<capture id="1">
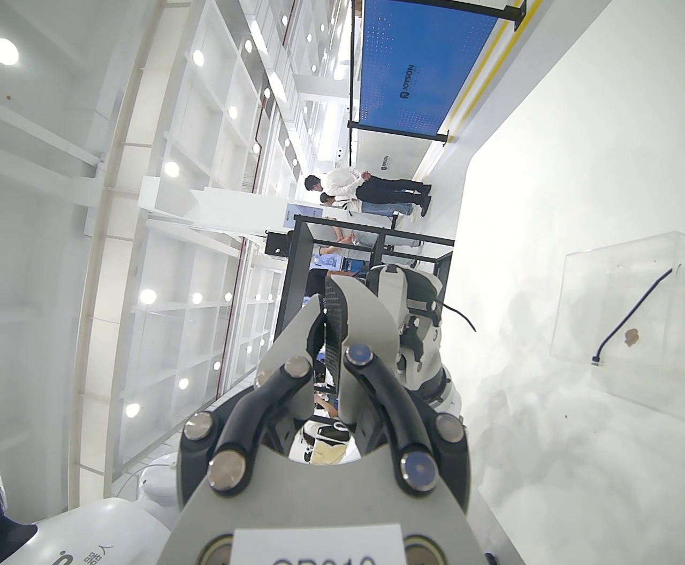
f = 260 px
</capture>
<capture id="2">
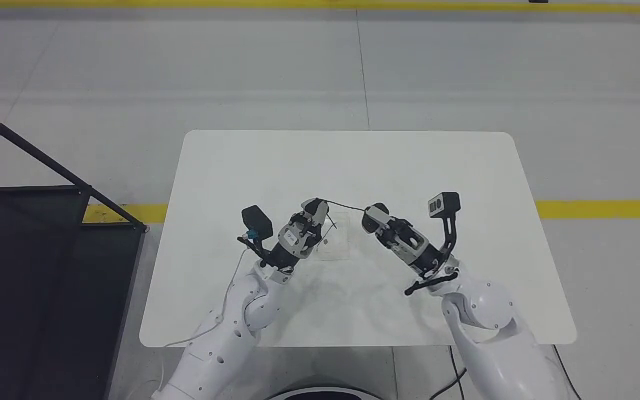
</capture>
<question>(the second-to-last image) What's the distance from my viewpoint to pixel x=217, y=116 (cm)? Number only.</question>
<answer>543</answer>
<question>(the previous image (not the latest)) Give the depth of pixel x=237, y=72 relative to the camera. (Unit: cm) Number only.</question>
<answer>551</answer>
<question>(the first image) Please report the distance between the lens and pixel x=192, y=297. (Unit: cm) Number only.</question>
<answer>564</answer>
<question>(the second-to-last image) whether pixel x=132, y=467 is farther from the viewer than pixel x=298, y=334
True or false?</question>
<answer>true</answer>
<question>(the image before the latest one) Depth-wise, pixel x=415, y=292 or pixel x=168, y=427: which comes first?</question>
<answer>pixel x=415, y=292</answer>
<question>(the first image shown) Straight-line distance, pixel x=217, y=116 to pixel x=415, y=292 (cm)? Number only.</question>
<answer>665</answer>
